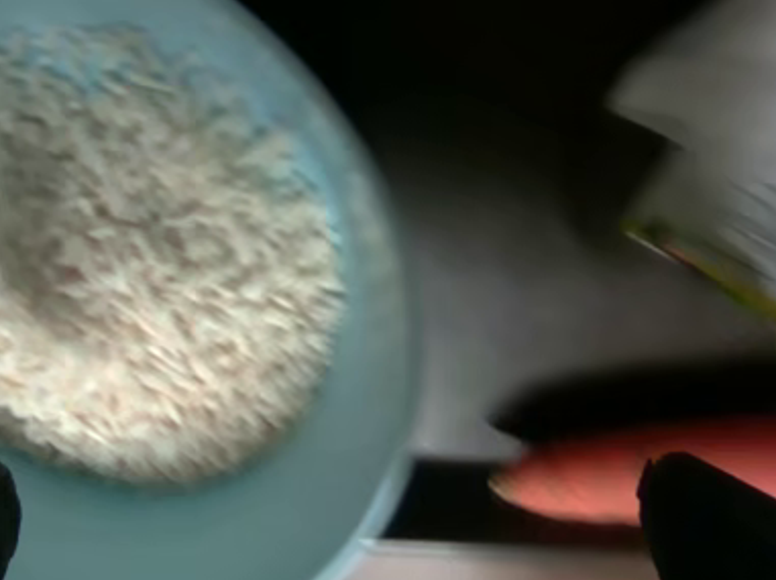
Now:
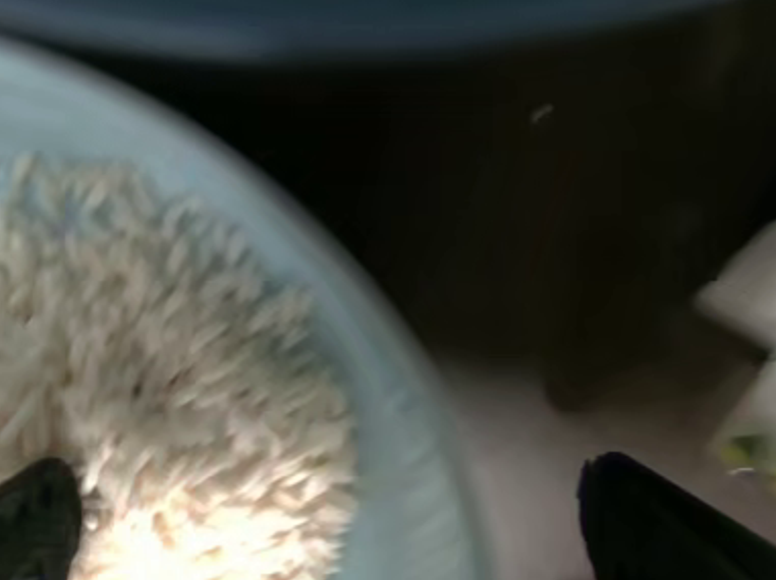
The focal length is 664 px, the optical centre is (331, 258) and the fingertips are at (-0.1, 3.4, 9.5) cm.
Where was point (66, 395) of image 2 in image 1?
[100, 222]
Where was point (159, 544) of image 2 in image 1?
[180, 339]
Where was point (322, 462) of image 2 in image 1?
[312, 272]
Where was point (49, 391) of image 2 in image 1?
[87, 219]
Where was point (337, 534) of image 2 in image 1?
[329, 333]
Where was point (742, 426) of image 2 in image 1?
[645, 218]
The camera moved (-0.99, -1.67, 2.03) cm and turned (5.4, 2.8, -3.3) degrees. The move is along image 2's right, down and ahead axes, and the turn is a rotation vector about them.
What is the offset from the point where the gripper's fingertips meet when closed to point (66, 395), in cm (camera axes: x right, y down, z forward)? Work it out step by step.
Same point in image 1: (100, 222)
Lens distortion: small
Corrected for the turn = (100, 222) rotated by (-5.4, -2.8, 3.3) degrees = (64, 270)
Shift in y = 270 − 395 = -125 px
Pixels from centre = 270 − 258 = 12 px
Depth = (focal length × move down − pixels from centre × move ahead) / shift = (664 × (-1.67) − 12 × 2.03) / (-125) = (-1108.88 − 24.36) / (-125) = -1133.24 / (-125) = 9.1 cm
Right of the camera = (x − centre x) × depth / focal length = (66 − 331) × 9.1 / 664 = -3.6 cm
Down from the camera = (y − centre y) × depth / focal length = (395 − 258) × 9.1 / 664 = 1.9 cm
From the fingertips = (right, down, depth) − fingertips = (-3.6, 1.9, 9.1) − (-0.1, 3.4, 9.5) = (-3.5, -1.5, -0.4) cm
Would closing now pinch that exact spot? maybe
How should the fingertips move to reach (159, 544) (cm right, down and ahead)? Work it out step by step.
Same point in image 1: (180, 339)
Lens distortion: small
Corrected for the turn = (180, 339) rotated by (-5.4, -2.8, 3.3) degrees = (136, 395)
Shift in y = 395 − 544 = -149 px
Pixels from centre = 395 − 258 = 137 px
Depth = (focal length × move down − pixels from centre × move ahead) / shift = (664 × (-1.67) − 137 × 2.03) / (-149) = (-1108.88 − 278.11) / (-149) = -1386.99 / (-149) = 9.3 cm
Right of the camera = (x − centre x) × depth / focal length = (159 − 331) × 9.3 / 664 = -2.4 cm
Down from the camera = (y − centre y) × depth / focal length = (544 − 258) × 9.3 / 664 = 4.0 cm
From the fingertips = (right, down, depth) − fingertips = (-2.4, 4.0, 9.3) − (-0.1, 3.4, 9.5) = (-2.3, 0.6, -0.2) cm
Would closing now pinch that exact spot? maybe
